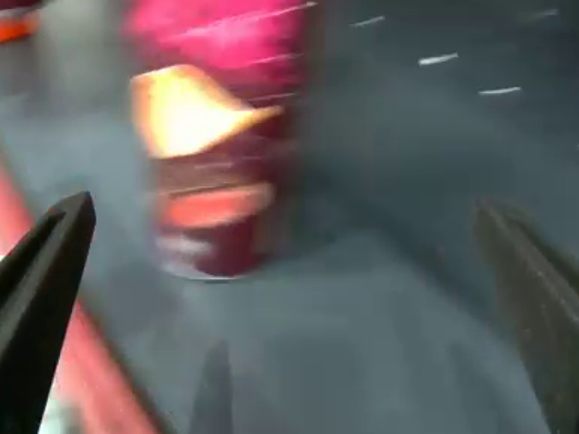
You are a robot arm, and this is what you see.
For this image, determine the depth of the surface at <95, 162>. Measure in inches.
Estimated at 11.8 inches.

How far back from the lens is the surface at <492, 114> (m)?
I'd estimate 0.367 meters.

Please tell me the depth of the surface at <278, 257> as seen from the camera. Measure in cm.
Estimated at 26.4 centimeters.

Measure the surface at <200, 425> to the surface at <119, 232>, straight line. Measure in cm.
Around 11.7 centimeters, point to point.

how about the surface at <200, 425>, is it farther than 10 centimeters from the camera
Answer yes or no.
yes

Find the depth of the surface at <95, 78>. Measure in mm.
Approximately 361 millimeters.

